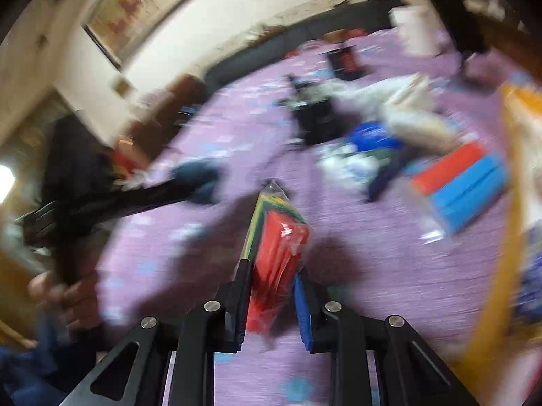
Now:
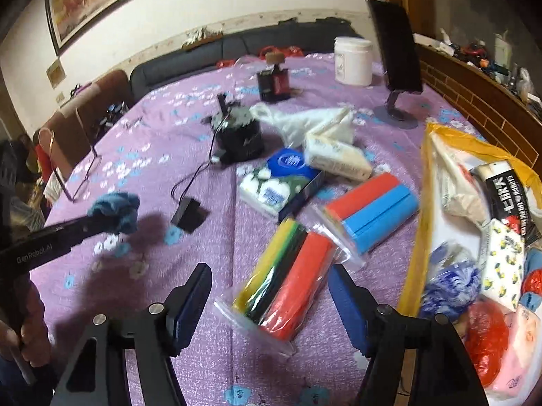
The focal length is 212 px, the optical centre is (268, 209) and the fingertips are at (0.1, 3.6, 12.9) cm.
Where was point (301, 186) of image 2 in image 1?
[387, 159]
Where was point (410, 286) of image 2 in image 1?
[505, 275]
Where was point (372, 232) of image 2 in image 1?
[463, 208]
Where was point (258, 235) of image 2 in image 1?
[348, 214]
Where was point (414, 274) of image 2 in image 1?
[507, 261]
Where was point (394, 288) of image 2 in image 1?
[489, 275]
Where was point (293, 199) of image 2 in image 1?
[381, 172]
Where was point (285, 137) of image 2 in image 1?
[363, 110]
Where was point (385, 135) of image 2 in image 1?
[465, 103]
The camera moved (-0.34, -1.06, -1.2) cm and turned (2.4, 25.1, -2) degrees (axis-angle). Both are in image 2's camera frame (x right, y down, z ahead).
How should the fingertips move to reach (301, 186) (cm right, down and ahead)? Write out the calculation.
In image 1: (387, 159)
Lens distortion: too large to triangulate
Depth by eye ≈ 18.6 cm
Right of the camera = (x − centre x) × depth ÷ focal length = (301 − 268) × 18.6 ÷ 212 = 2.9 cm
Down from the camera = (y − centre y) × depth ÷ focal length = (186 − 209) × 18.6 ÷ 212 = -2.0 cm
From the fingertips = (right, down, depth) − fingertips = (2.9, -2.0, 18.6) − (0.1, 3.6, 12.9) = (2.8, -5.6, 5.7) cm
If I closed now, would that point be between the fingertips? no
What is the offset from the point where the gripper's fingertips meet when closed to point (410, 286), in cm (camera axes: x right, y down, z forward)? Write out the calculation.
In image 1: (505, 275)
Lens distortion: too large to triangulate
Depth by eye ≈ 11.1 cm
Right of the camera ≈ 9.5 cm
Down from the camera ≈ 5.1 cm
From the fingertips = (right, down, depth) − fingertips = (9.5, 5.1, 11.1) − (0.1, 3.6, 12.9) = (9.4, 1.5, -1.8) cm
If I closed now, would that point be between the fingertips? no
